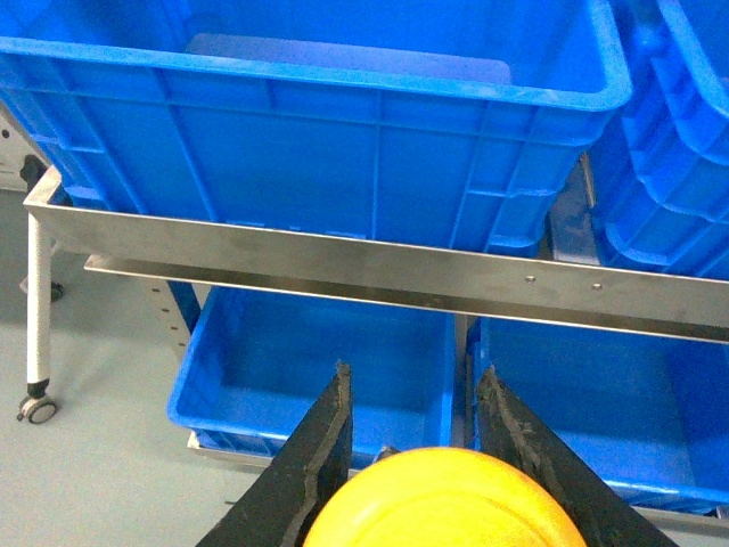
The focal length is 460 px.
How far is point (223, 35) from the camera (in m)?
0.573
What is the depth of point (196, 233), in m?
0.399
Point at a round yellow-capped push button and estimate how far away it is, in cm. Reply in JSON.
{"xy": [426, 496], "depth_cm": 6.5}
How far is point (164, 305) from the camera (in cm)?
70.0
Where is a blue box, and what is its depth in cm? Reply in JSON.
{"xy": [422, 122], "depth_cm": 28.2}
